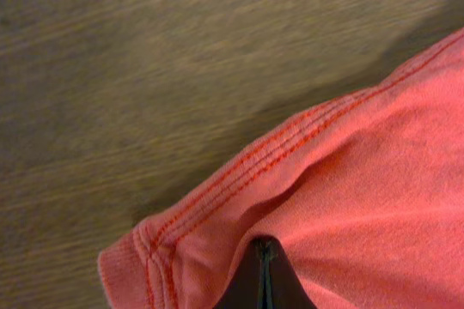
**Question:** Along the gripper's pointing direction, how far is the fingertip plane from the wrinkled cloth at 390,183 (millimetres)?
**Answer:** The along-axis distance from the fingertips to the wrinkled cloth at 390,183 works out to 14 millimetres.

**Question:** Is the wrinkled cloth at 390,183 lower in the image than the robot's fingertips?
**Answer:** No.

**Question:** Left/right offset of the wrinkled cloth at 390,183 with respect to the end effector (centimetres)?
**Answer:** The sideways correction needed to align the end effector with the wrinkled cloth at 390,183 is 4.4 centimetres right.

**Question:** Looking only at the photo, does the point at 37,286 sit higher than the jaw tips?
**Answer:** No.

